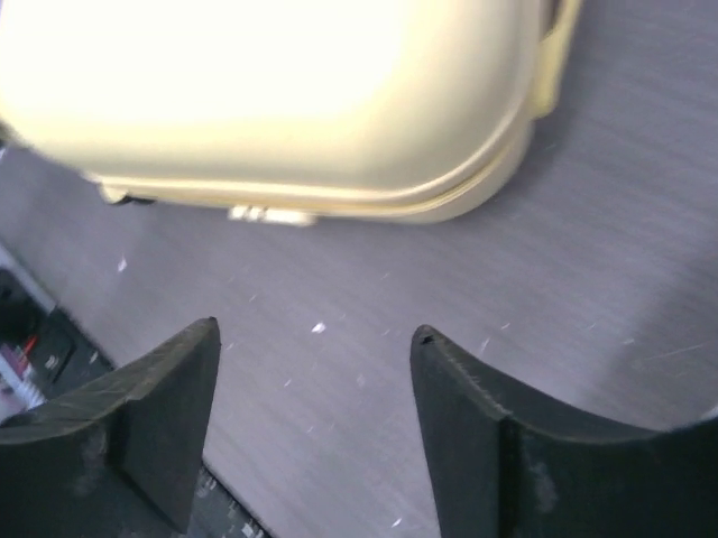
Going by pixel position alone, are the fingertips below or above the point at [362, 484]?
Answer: above
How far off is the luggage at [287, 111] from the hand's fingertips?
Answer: 14.7 centimeters
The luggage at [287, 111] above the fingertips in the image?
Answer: yes
